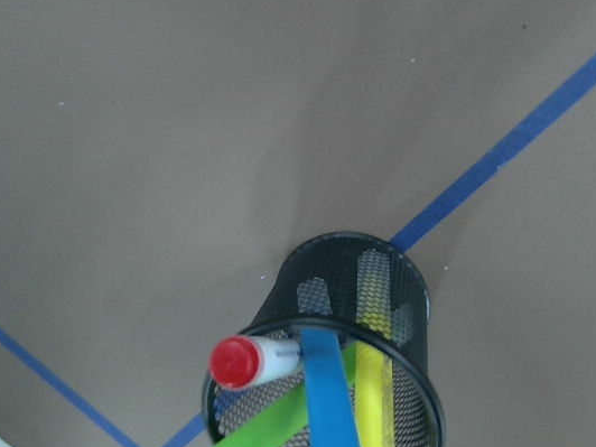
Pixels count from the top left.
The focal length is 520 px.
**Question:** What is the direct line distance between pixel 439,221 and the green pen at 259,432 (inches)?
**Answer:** Approximately 5.4 inches

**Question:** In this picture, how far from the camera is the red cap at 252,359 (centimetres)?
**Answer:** Approximately 16.2 centimetres

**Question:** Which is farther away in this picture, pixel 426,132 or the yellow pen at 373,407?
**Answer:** Pixel 426,132

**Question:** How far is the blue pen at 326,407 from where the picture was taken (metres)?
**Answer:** Approximately 0.162 metres

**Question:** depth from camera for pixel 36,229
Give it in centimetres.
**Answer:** Approximately 30.7 centimetres

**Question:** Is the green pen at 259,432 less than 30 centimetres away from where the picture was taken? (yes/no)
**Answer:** Yes

